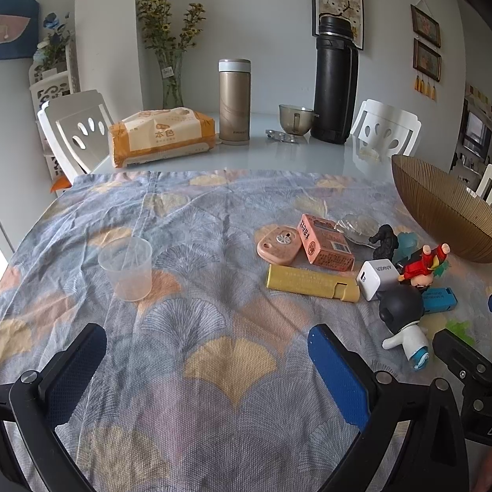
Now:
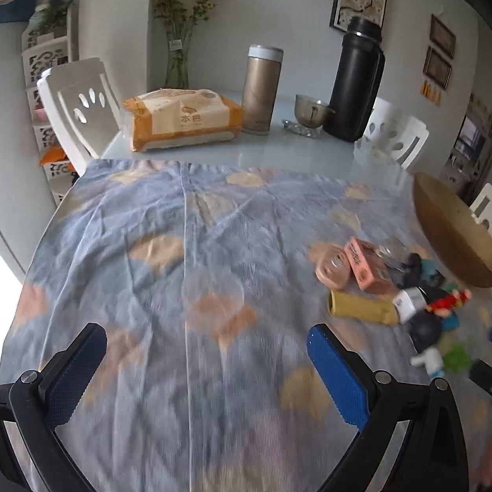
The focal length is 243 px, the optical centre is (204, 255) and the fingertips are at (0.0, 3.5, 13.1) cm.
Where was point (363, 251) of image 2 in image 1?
[314, 225]
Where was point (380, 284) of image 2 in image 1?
[335, 256]
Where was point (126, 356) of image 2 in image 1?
[62, 315]
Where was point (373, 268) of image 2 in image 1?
[323, 240]
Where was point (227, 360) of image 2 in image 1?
[139, 322]
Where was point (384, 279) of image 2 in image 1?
[339, 251]
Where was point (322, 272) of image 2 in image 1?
[262, 248]
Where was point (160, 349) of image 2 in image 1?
[89, 310]
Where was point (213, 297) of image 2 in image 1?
[146, 271]
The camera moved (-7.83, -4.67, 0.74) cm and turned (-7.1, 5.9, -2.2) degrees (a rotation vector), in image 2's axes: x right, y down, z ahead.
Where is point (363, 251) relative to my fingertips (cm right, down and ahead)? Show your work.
Same point in image 1: (314, 225)
Lens distortion: too large to triangulate
Depth by eye ≈ 20.6 cm
Right of the camera ≈ 16.0 cm
Down from the camera ≈ -0.4 cm
Offset = (right, down, depth) - fingertips = (16.0, -0.4, 20.6) - (0.0, 3.5, 13.1) = (16.0, -3.9, 7.5) cm
If I closed now, would that point be between the fingertips? no
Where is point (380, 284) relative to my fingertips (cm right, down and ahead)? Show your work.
Same point in image 1: (335, 256)
Lens distortion: too large to triangulate
Depth by eye ≈ 18.8 cm
Right of the camera ≈ 17.0 cm
Down from the camera ≈ 2.7 cm
Offset = (right, down, depth) - fingertips = (17.0, 2.7, 18.8) - (0.0, 3.5, 13.1) = (17.0, -0.8, 5.7) cm
If I closed now, would that point be between the fingertips? no
